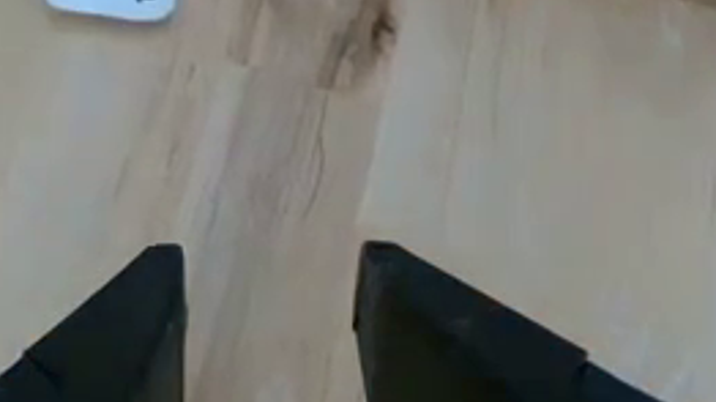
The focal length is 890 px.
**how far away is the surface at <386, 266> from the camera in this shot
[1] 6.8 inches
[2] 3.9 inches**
2

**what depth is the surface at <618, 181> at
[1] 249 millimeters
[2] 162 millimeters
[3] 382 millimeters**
1

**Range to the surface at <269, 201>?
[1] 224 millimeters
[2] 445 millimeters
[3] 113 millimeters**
1

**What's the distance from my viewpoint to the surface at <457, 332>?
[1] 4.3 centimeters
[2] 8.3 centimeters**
2

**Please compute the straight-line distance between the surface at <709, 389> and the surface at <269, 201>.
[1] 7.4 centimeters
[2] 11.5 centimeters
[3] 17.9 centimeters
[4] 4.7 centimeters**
2

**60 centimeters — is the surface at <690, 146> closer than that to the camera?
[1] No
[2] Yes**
2

